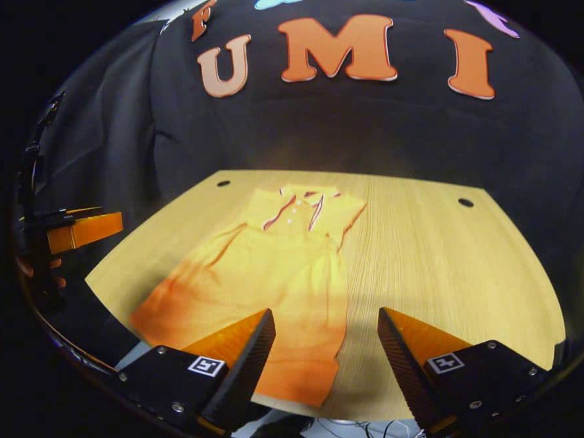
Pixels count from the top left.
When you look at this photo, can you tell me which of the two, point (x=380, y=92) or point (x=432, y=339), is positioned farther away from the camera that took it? Between point (x=432, y=339) and point (x=380, y=92), the one that lies farther from the camera is point (x=380, y=92).
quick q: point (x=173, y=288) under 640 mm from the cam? yes
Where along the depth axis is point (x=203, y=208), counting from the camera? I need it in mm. From where the picture was taken, point (x=203, y=208) is about 534 mm away.
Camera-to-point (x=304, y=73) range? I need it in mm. The z-distance from the camera to point (x=304, y=73) is 468 mm.
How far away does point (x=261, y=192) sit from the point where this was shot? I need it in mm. The range from the camera to point (x=261, y=192) is 569 mm.
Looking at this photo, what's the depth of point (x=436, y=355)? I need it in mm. The image puts point (x=436, y=355) at a depth of 61 mm.
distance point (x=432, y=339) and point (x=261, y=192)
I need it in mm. From point (x=432, y=339) to point (x=261, y=192) it is 540 mm.
